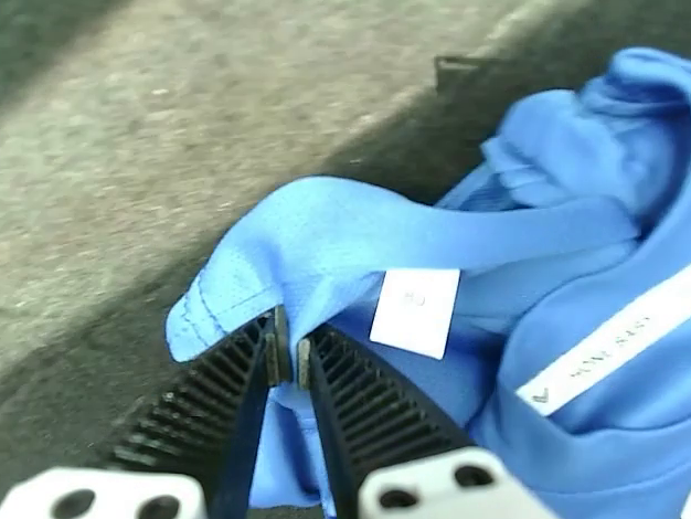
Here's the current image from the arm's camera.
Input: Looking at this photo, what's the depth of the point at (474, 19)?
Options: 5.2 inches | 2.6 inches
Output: 5.2 inches
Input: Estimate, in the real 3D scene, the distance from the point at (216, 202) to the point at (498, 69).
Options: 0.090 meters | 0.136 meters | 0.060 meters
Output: 0.090 meters
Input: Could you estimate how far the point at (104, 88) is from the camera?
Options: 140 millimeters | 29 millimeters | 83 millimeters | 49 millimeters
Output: 140 millimeters
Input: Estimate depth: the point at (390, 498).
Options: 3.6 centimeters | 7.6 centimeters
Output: 7.6 centimeters
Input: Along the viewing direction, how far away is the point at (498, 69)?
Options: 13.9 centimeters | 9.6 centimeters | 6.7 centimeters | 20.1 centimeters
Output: 13.9 centimeters
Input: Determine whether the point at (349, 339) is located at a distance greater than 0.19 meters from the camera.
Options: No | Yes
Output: No
